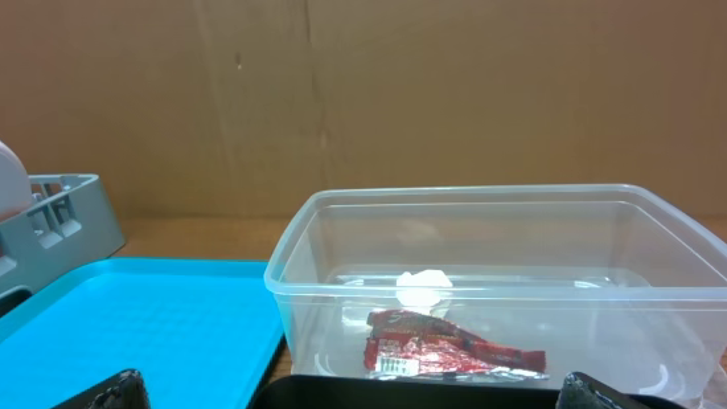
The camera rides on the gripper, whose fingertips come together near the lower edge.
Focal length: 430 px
<question>Would a 8 in advance of the TCP along its approach vector fall short of the tray located at column 173, row 318? (yes/no)</question>
<answer>yes</answer>
<question>In which lateral direction, left or right, does the tray located at column 173, row 318 sit relative to the gripper?</question>
<answer>My answer: left.</answer>
